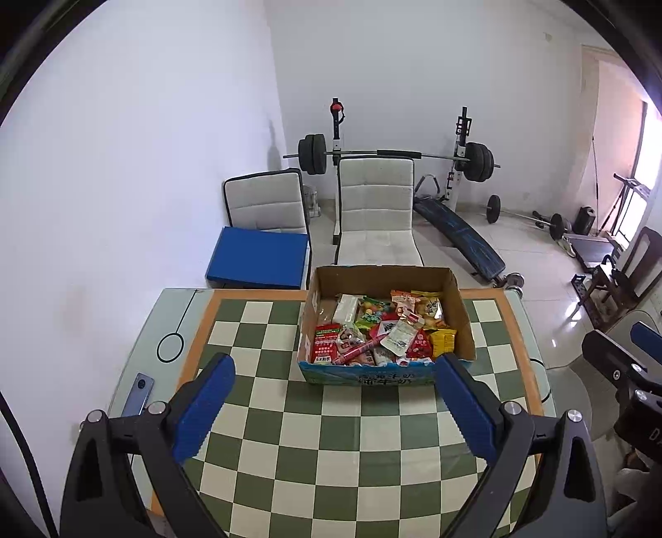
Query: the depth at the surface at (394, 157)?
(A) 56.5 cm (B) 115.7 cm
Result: (B) 115.7 cm
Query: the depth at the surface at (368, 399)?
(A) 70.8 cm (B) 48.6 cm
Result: (B) 48.6 cm
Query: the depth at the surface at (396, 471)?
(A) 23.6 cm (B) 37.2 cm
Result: (B) 37.2 cm
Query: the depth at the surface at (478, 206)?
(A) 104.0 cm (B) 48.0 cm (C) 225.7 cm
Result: (C) 225.7 cm
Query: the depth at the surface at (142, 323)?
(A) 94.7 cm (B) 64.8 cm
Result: (B) 64.8 cm
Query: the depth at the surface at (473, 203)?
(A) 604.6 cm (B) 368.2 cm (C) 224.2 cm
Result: (C) 224.2 cm
